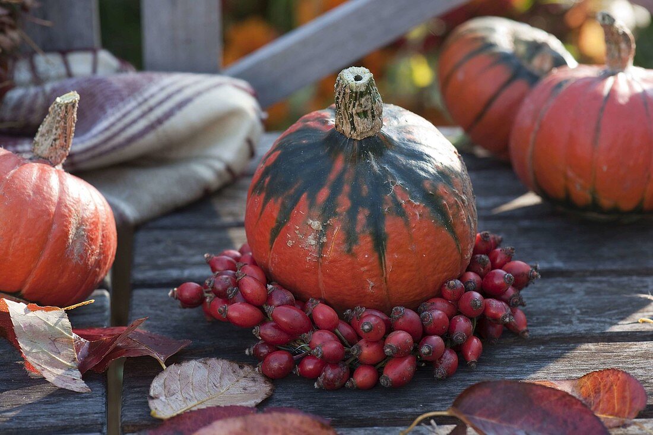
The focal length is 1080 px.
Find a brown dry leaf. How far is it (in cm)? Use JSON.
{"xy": [205, 387], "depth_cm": 65.1}
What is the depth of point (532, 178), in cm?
90.7
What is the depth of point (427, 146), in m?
0.70
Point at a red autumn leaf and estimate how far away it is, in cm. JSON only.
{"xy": [606, 394], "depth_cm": 64.1}
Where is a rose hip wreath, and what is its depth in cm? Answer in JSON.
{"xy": [365, 328], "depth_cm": 64.7}
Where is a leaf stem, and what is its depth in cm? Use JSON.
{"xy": [424, 417], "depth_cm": 61.7}
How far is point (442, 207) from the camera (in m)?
0.68
